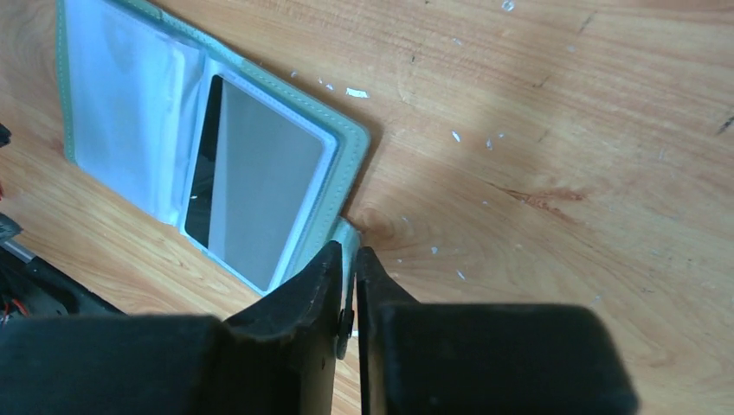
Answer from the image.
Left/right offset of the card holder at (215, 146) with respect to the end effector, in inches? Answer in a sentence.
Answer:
Measured sideways from the fingers, the position of the card holder at (215, 146) is 2.2 in to the left.
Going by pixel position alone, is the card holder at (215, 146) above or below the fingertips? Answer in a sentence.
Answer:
The card holder at (215, 146) appears above the fingertips in the photo.
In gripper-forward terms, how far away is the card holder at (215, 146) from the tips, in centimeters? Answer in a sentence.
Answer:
The along-axis distance from the fingertips to the card holder at (215, 146) works out to 3.8 cm.
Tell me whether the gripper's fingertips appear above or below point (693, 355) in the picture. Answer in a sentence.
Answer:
The gripper's fingertips appear above point (693, 355) in the picture.
